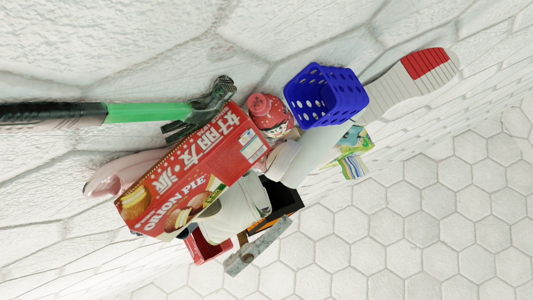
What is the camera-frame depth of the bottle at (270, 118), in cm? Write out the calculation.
Opposite edges: (252, 94), (285, 136)
True size across the view: about 8.7 cm
Size in the image = sqrt((285 - 252)^2 + (136 - 94)^2) = 53 px
Focal length: about 380 px
Distance = focal length * true size / size in the image = 380 * 8.7 / 53 = 62.4 cm
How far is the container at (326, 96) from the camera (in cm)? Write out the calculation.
Opposite edges: (292, 114), (356, 75)
True size across the view: about 12.5 cm
Size in the image = sqrt((356 - 292)^2 + (114 - 75)^2) = 75 px
Distance = focal length * true size / size in the image = 380 * 12.5 / 75 = 63.3 cm
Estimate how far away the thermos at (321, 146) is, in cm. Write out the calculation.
Opposite edges: (365, 107), (293, 188)
True size across the view: about 22.6 cm
Size in the image = sqrt((365 - 293)^2 + (188 - 107)^2) = 108 px
Distance = focal length * true size / size in the image = 380 * 22.6 / 108 = 79.5 cm
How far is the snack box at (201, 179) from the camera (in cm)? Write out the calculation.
Opposite edges: (129, 230), (251, 119)
True size across the view: about 25.9 cm
Size in the image = sqrt((251 - 129)^2 + (230 - 119)^2) = 165 px
Distance = focal length * true size / size in the image = 380 * 25.9 / 165 = 59.6 cm
